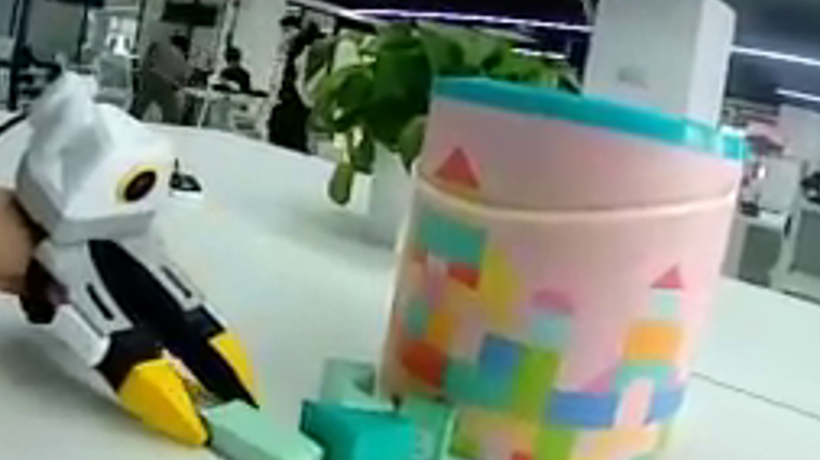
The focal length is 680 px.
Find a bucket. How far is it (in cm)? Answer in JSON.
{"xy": [568, 218], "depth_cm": 32.8}
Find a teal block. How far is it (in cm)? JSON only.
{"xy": [254, 442], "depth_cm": 30.7}
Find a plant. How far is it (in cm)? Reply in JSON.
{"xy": [374, 95], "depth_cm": 79.8}
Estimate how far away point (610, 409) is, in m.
0.342
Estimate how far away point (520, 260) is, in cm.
33.8
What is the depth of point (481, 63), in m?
0.781
